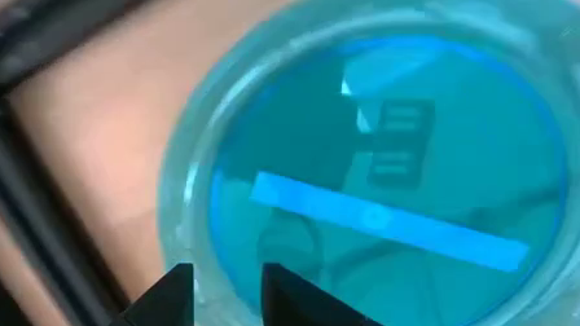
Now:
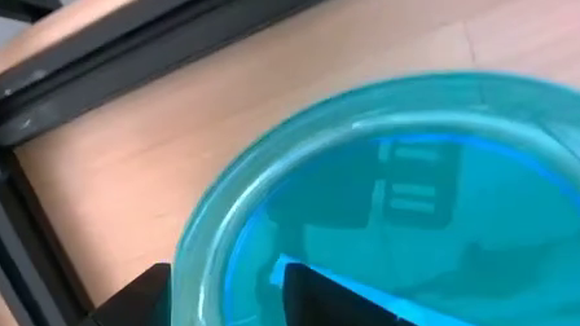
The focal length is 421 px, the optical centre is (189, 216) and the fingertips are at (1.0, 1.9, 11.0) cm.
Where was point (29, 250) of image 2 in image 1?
[27, 184]
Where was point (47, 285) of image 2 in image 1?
[47, 216]
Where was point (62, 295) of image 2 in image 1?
[64, 230]
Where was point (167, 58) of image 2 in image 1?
out of view
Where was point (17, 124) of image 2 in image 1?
[7, 64]
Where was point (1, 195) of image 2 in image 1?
[0, 136]
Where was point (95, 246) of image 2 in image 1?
[88, 182]
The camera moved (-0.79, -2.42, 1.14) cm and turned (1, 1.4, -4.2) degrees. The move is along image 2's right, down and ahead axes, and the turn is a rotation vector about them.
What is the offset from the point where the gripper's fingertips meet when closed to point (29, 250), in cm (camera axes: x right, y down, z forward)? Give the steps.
In image 1: (27, 184)
Lens distortion: small
Corrected for the turn = (27, 184) rotated by (-1, -1.4, 4.2) degrees = (18, 179)
Disparity in y = 179 - 250 = -71 px
Pixels from centre = 179 - 216 = -37 px
Depth = (focal length · move down - pixels from centre · move ahead) / disparity = (421 · (-2.42) - (-37) · 1.14) / (-71) = (-1018.82 - (-42.18)) / (-71) = -976.64 / (-71) = 13.8 cm
Right of the camera = (x - centre x) · depth / focal length = (29 - 189) · 13.8 / 421 = -5.2 cm
Down from the camera = (y - centre y) · depth / focal length = (250 - 216) · 13.8 / 421 = 1.1 cm
Offset = (right, down, depth) - fingertips = (-5.2, 1.1, 13.8) - (1.0, 1.9, 11.0) = (-6.2, -0.8, 2.8) cm
Between the fingers? no
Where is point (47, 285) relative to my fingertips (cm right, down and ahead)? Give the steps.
In image 1: (47, 216)
Lens distortion: small
Corrected for the turn = (47, 216) rotated by (-1, -1.4, 4.2) degrees = (36, 213)
Disparity in y = 213 - 285 = -72 px
Pixels from centre = 213 - 216 = -3 px
Depth = (focal length · move down - pixels from centre · move ahead) / disparity = (421 · (-2.42) - (-3) · 1.14) / (-72) = (-1018.82 - (-3.42)) / (-72) = -1015.4 / (-72) = 14.1 cm
Right of the camera = (x - centre x) · depth / focal length = (47 - 189) · 14.1 / 421 = -4.8 cm
Down from the camera = (y - centre y) · depth / focal length = (285 - 216) · 14.1 / 421 = 2.3 cm
Offset = (right, down, depth) - fingertips = (-4.8, 2.3, 14.1) - (1.0, 1.9, 11.0) = (-5.8, 0.4, 3.1) cm
Between the fingers? no
